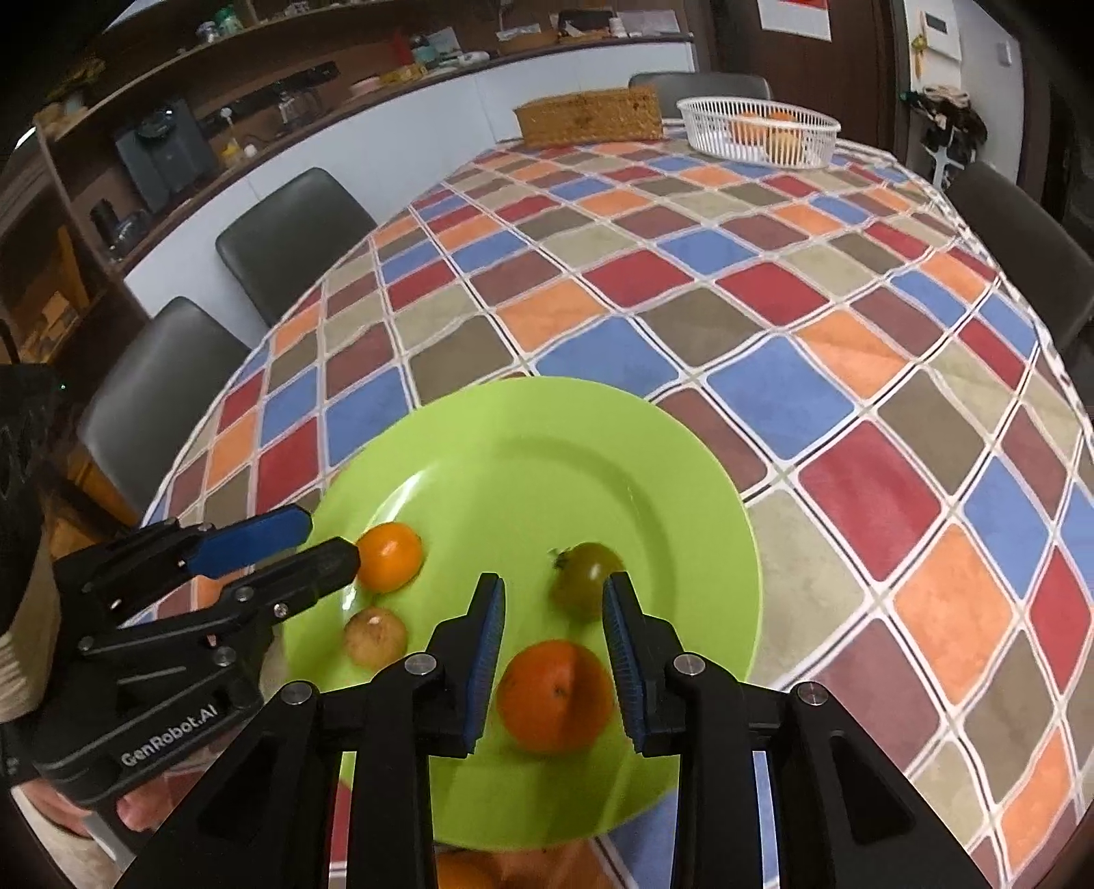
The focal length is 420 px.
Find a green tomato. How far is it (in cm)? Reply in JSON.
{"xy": [586, 576], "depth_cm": 15.1}
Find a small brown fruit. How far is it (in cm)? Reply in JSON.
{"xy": [375, 637], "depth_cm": 15.4}
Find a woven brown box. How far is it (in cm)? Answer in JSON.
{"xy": [589, 115], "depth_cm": 53.2}
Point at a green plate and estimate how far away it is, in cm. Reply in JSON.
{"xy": [520, 425], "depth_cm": 21.6}
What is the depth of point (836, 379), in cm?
20.5
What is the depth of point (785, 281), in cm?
26.2
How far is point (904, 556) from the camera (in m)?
0.143
